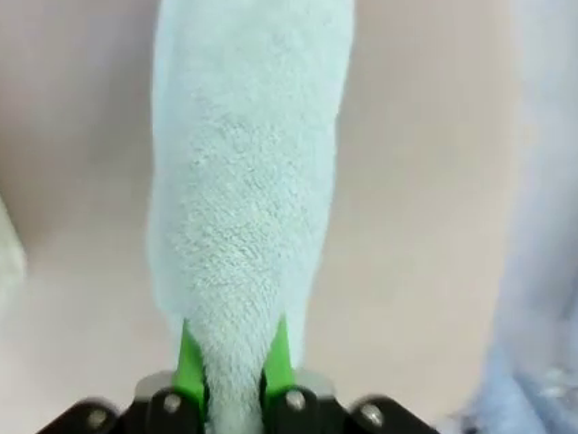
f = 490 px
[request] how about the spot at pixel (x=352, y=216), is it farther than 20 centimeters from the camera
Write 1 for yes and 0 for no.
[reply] 1
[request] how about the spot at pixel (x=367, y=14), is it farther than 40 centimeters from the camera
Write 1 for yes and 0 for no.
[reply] 0
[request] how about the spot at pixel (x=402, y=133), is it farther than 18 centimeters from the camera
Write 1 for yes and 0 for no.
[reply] 1
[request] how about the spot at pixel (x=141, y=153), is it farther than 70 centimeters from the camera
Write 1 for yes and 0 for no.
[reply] 0
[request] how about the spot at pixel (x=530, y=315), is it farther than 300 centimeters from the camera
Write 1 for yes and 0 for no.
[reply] 0
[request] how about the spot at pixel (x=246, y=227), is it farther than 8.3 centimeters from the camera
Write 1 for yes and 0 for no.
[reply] 1
